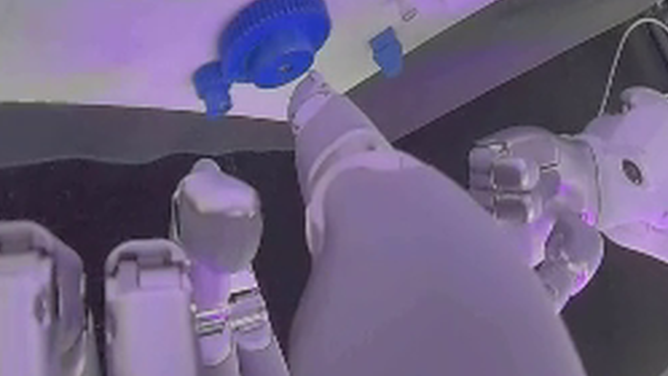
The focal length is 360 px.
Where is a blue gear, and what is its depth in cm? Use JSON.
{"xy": [272, 41], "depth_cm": 16.4}
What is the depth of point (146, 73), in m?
0.166
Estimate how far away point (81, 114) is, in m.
0.170
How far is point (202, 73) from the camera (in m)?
0.184
